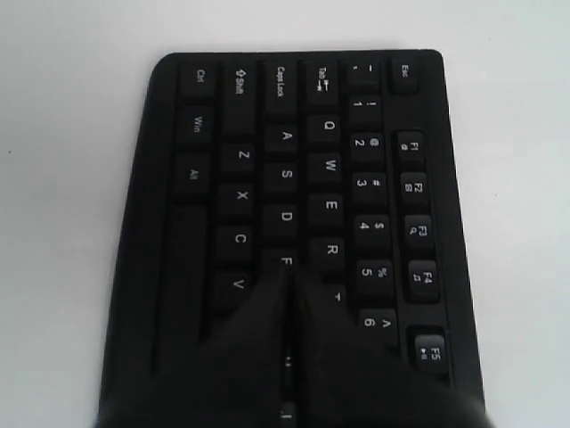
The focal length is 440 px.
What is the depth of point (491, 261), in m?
0.199
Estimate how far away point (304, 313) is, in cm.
8.8
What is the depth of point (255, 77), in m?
0.202
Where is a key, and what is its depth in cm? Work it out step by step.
Pixel: (238, 97)
Endpoints: (222, 98), (255, 98)
Size in pixels = 255 - 222 = 33 px
True size ≈ 1.5 cm
Distance from the camera = focal length · true size / size in pixels = 440 · 1.5 / 33 = 20.0 cm
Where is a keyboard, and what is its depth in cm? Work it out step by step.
Pixel: (291, 158)
Endpoints: (123, 226), (460, 225)
Size in pixels = √((460 - 123)² + (226 - 225)²) = 337 px
True size ≈ 14.2 cm
Distance from the camera = focal length · true size / size in pixels = 440 · 14.2 / 337 = 18.5 cm
